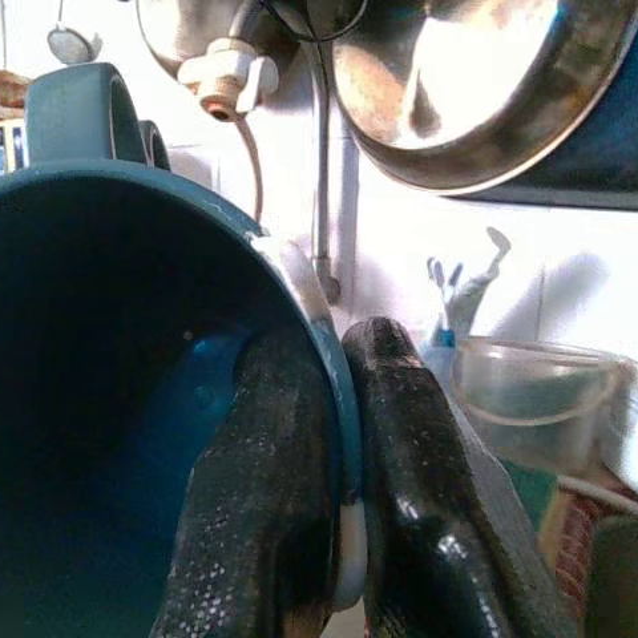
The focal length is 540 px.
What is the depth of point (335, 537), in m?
0.065
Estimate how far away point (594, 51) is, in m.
0.374
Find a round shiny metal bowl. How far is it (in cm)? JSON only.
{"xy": [460, 92], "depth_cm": 42.1}
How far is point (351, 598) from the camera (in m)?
0.067
